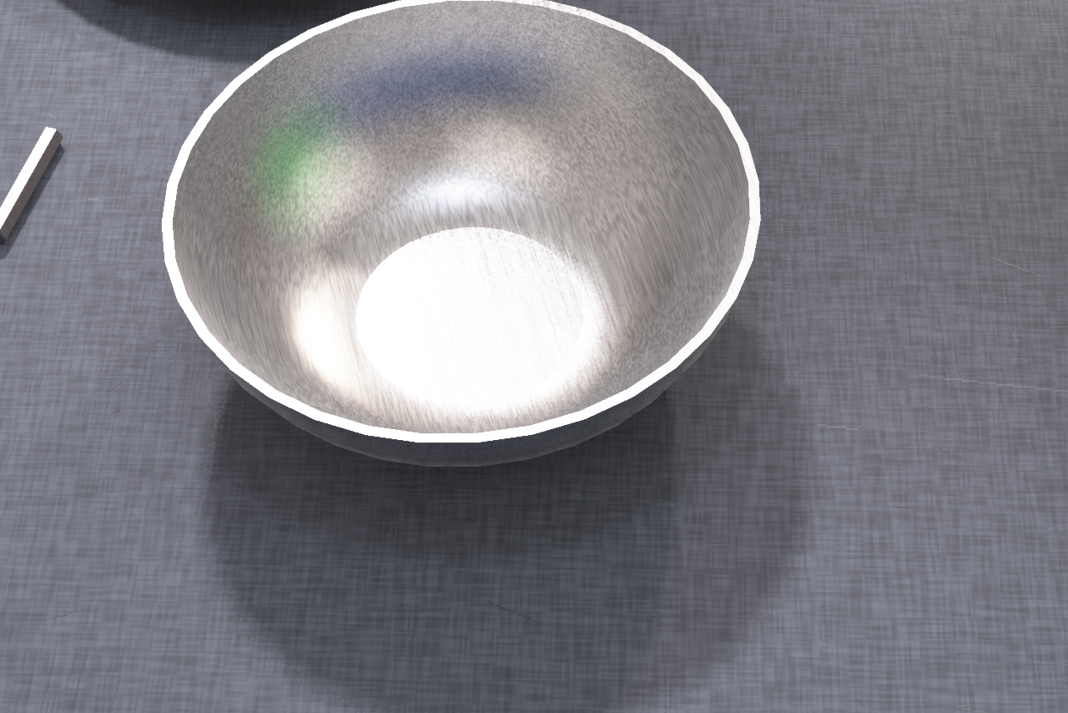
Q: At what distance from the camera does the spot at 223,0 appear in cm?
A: about 85.5 centimeters
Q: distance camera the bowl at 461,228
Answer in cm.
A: about 78.3 centimeters
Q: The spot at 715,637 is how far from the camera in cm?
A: about 69.3 centimeters
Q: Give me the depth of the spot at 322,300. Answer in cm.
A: about 76.4 centimeters
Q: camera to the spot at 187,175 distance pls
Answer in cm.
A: about 73.5 centimeters
